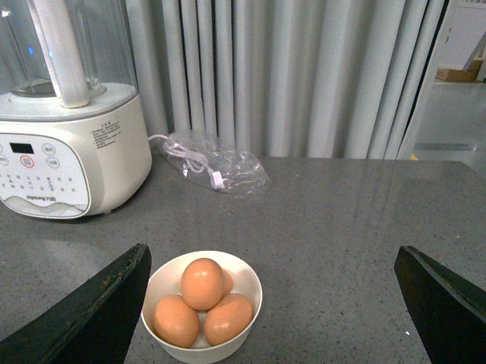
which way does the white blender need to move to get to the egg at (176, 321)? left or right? right
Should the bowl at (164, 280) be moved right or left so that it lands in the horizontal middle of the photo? right
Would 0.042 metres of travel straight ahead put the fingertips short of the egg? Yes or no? Yes
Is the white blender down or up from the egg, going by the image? up
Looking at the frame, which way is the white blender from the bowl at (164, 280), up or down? up
